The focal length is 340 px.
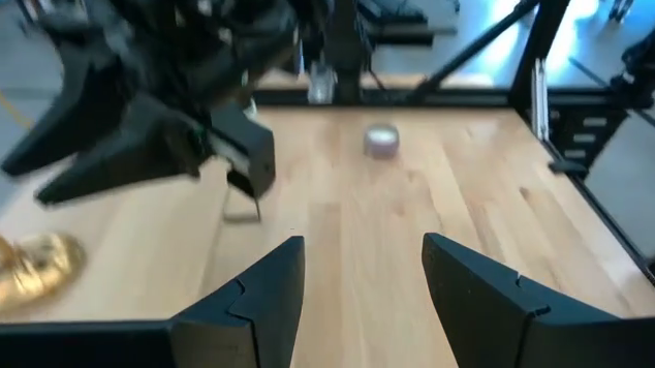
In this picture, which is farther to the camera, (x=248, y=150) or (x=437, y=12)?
(x=437, y=12)

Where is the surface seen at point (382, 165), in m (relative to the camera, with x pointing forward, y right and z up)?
(0.571, 0.094, 0.031)

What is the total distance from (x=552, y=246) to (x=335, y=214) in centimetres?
29.5

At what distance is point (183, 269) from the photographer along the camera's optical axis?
0.25 m

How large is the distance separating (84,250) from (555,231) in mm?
545

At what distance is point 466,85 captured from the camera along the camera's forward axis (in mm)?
767

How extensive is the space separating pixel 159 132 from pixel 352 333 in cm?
28.1

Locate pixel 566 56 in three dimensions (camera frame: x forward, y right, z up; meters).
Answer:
(2.900, 2.100, 1.120)

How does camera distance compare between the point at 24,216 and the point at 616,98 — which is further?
the point at 616,98

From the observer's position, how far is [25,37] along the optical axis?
139.35 inches

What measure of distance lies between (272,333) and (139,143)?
0.16 meters

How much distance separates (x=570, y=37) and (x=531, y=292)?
421.9 cm

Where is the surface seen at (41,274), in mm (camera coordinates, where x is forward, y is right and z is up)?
(232, -199, -63)

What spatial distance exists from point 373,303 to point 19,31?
5.08 m

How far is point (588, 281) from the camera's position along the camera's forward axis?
398mm

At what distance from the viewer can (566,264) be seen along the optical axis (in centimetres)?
41.7

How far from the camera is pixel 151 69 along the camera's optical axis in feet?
0.63

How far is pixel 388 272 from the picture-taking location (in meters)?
0.41

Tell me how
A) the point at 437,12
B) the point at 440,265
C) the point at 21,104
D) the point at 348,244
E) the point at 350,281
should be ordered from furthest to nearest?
the point at 21,104, the point at 437,12, the point at 348,244, the point at 350,281, the point at 440,265

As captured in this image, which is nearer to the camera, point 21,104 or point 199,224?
point 199,224

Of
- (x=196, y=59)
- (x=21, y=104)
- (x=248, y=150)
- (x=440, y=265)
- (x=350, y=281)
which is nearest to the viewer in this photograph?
(x=440, y=265)

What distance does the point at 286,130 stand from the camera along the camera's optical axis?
65.9 cm

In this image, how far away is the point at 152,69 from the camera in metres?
0.19
